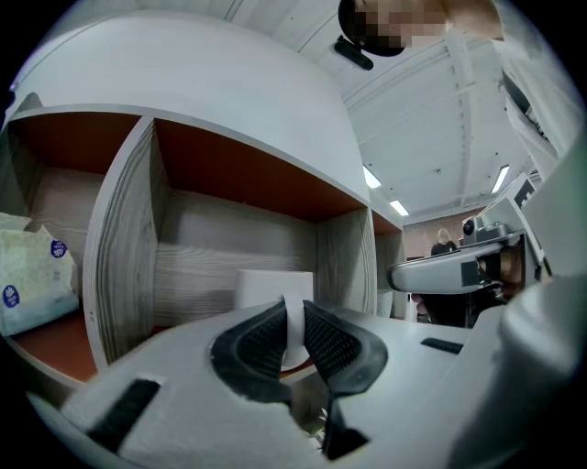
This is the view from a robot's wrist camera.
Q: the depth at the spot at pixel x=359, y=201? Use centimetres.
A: 21.4
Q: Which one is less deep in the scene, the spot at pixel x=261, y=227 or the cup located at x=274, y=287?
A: cup located at x=274, y=287
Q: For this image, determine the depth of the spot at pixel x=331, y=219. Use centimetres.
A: 29.5
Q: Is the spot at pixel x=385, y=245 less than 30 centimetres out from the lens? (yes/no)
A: no
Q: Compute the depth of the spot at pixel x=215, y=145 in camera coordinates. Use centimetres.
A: 10.4
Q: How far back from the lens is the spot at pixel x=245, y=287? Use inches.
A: 4.5
